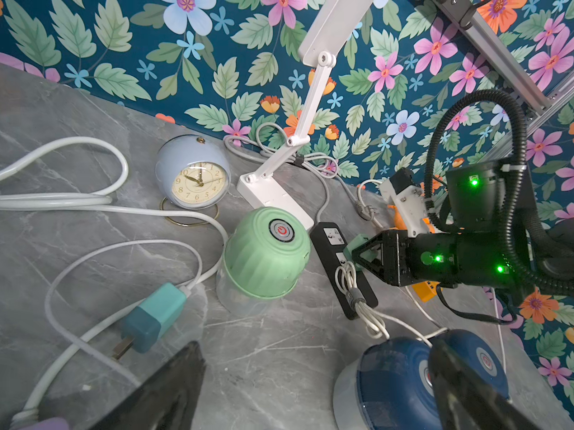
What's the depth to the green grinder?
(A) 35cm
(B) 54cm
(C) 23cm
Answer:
C
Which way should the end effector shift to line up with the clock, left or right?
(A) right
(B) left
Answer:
B
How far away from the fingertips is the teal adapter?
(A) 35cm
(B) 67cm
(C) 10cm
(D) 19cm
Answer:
D
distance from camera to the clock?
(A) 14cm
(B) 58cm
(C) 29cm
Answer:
C
